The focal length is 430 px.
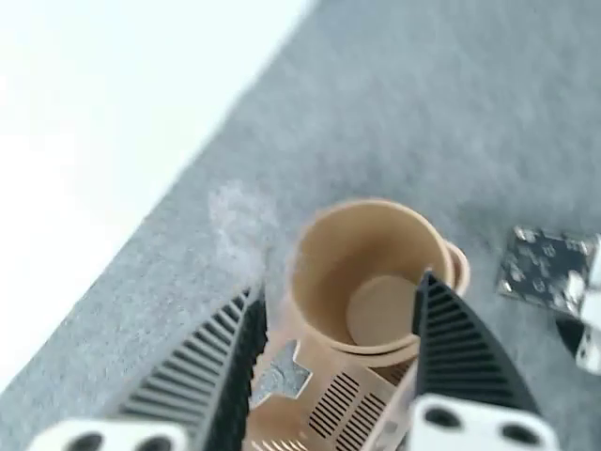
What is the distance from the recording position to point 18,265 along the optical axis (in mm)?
412

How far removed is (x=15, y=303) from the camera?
39.9 cm

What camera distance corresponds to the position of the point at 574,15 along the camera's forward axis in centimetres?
39.4

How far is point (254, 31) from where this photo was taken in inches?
17.80

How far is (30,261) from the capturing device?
412mm

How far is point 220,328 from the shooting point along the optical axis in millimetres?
102

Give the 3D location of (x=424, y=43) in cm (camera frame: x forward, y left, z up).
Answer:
(41.2, -12.7, 17.2)

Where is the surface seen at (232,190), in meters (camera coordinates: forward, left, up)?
(0.400, 0.057, 0.030)

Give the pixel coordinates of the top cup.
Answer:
[362,272]

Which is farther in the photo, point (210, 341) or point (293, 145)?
point (293, 145)

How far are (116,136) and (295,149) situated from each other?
19.0 centimetres

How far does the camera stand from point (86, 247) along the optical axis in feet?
1.333

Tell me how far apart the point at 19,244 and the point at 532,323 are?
0.462 metres

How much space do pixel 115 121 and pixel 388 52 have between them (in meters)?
0.287

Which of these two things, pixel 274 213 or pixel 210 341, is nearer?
pixel 210 341

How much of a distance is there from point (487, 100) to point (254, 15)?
10.04 inches

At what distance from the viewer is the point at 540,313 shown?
0.319 m
